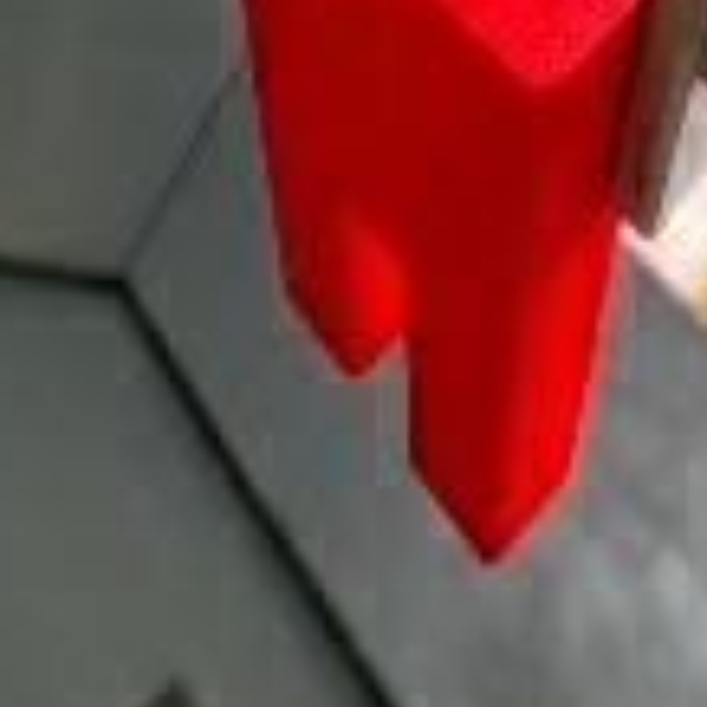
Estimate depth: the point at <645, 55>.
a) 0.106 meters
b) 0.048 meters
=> a) 0.106 meters
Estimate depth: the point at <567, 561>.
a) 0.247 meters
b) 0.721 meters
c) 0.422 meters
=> c) 0.422 meters
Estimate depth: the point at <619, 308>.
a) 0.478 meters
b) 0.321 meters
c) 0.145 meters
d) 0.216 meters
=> a) 0.478 meters
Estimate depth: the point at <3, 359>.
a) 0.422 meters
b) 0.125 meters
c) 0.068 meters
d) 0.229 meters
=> a) 0.422 meters
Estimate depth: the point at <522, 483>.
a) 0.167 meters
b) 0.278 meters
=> a) 0.167 meters
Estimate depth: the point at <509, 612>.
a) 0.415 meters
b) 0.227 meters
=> a) 0.415 meters
